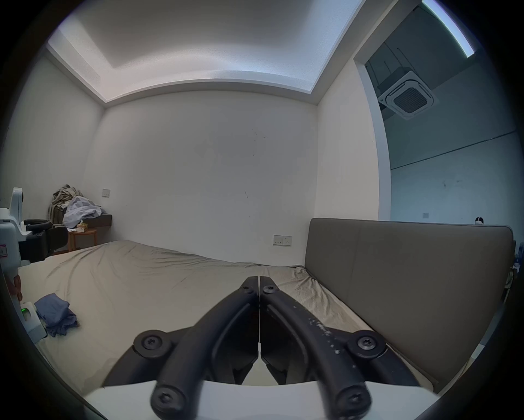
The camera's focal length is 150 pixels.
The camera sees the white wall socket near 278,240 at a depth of 145 centimeters.
